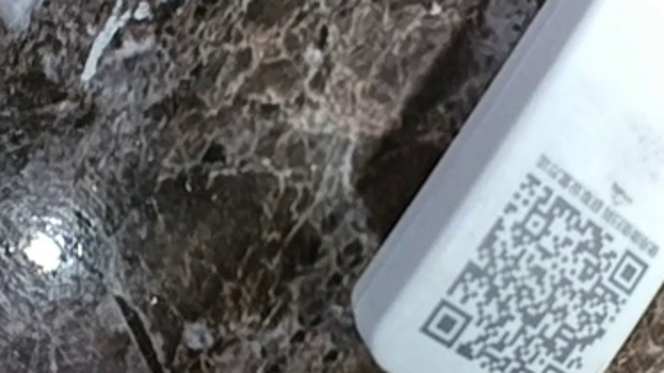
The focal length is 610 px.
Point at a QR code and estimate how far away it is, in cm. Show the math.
Position in the image: (553, 274)
Edge pixels: (486, 368), (596, 211)
Apparent size = sqrt((596 - 486)**2 + (368 - 211)**2) = 192 px
True size ~ 2.6 cm
Depth = focal length * true size / apparent size = 610 * 2.6 / 192 = 8.3 cm
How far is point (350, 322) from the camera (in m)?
0.097
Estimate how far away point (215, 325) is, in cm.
9.2
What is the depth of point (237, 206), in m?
0.091
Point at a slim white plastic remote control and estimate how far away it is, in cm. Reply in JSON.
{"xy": [540, 238], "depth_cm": 7.8}
